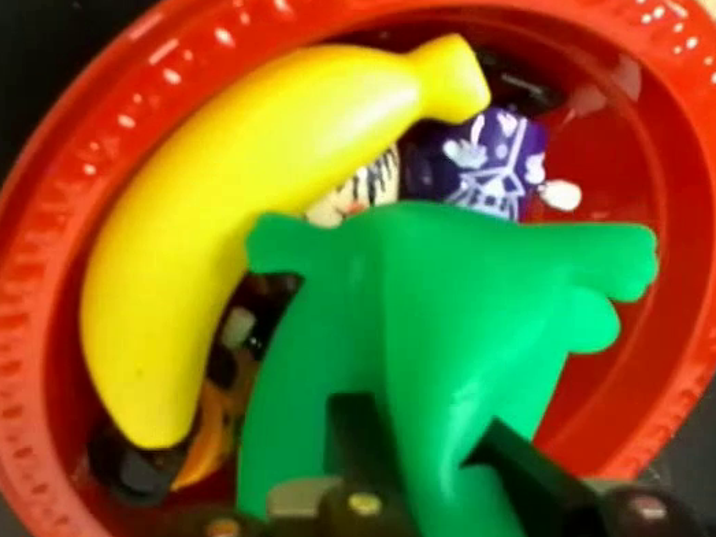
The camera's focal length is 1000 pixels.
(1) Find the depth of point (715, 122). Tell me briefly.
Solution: About 205 millimetres.
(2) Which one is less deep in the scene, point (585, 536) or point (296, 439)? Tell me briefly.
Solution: Closer: point (585, 536)
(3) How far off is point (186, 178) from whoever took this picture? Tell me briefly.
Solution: Its depth is about 174 millimetres.
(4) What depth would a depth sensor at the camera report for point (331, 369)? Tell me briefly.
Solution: It's about 169 millimetres away.
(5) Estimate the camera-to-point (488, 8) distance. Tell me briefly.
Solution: It's roughly 185 millimetres from the lens.
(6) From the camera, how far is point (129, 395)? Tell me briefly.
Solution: It's about 189 millimetres away.
